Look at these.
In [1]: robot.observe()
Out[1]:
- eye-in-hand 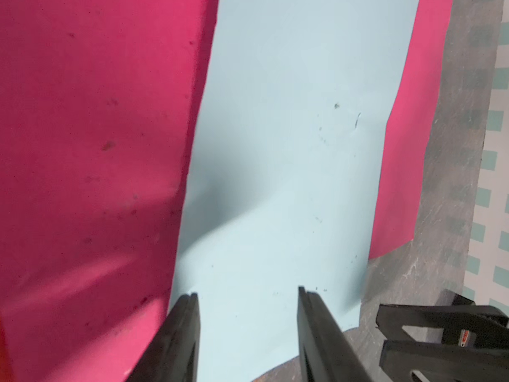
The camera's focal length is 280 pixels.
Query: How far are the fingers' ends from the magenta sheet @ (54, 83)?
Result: 8.6 centimeters.
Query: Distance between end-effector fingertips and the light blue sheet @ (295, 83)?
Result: 8.8 centimeters.
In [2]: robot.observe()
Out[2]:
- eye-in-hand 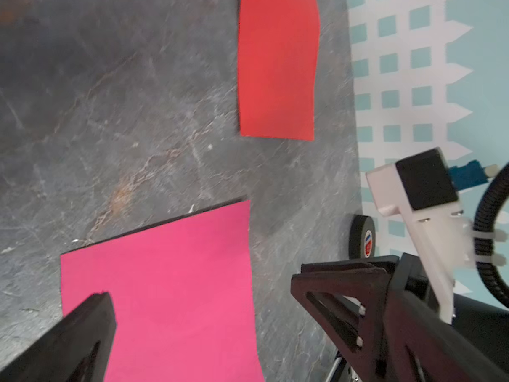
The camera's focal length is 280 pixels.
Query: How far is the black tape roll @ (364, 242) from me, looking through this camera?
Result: 46.9 centimeters.
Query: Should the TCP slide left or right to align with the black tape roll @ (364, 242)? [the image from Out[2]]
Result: Right.
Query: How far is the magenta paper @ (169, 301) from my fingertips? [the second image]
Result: 12.0 centimeters.
